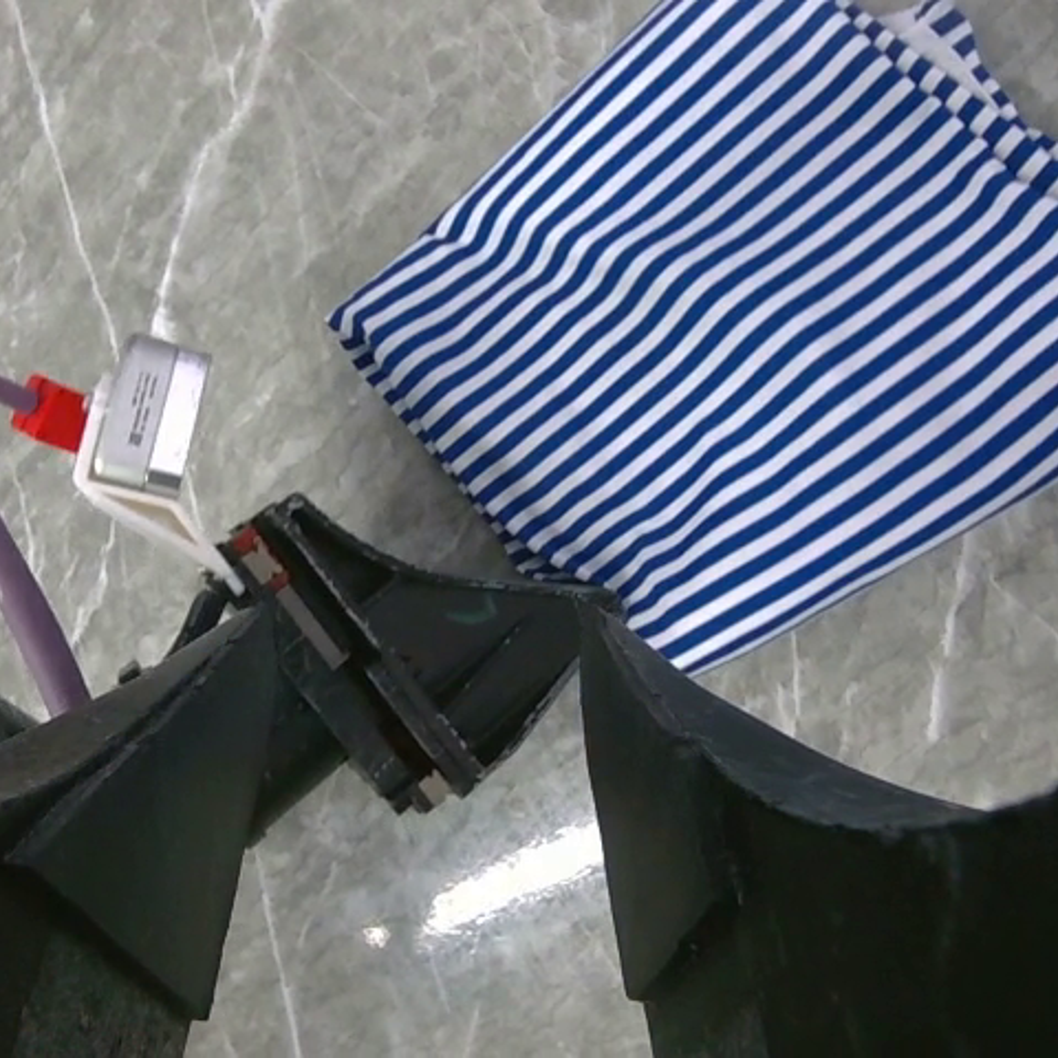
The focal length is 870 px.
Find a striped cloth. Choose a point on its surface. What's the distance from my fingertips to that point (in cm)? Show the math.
Where the fingertips would meet: at (422, 632), depth ≈ 14.9 cm
Striped cloth: at (781, 309), depth ≈ 27.7 cm
Forward = object depth − fingertip depth = 27.7 − 14.9 = 12.8 cm
Right of the fingertips ≈ 11.1 cm
Down from the fingertips ≈ -8.8 cm
Total distance = √(forward² + right² + down²) = √(12.8² + 11.1² + (-8.8)²) = 19.1 cm
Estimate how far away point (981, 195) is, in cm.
26.0
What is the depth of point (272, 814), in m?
0.253
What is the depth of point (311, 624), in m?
0.242
